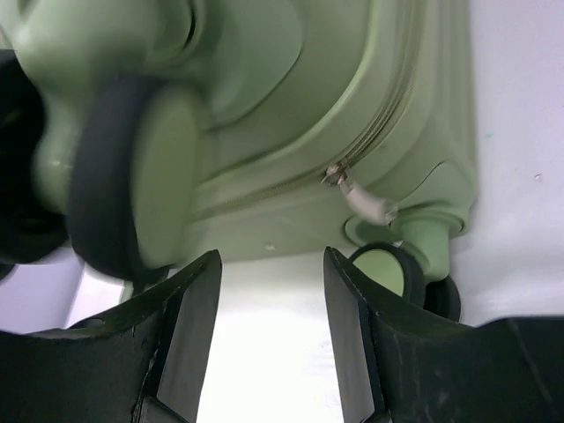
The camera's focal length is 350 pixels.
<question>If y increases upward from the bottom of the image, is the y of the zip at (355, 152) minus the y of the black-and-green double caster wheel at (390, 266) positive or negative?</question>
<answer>Positive</answer>
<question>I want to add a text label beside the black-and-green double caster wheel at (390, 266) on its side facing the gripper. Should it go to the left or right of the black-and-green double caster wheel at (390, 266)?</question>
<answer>Left</answer>
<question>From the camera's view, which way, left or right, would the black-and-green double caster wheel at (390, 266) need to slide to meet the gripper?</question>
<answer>Left</answer>
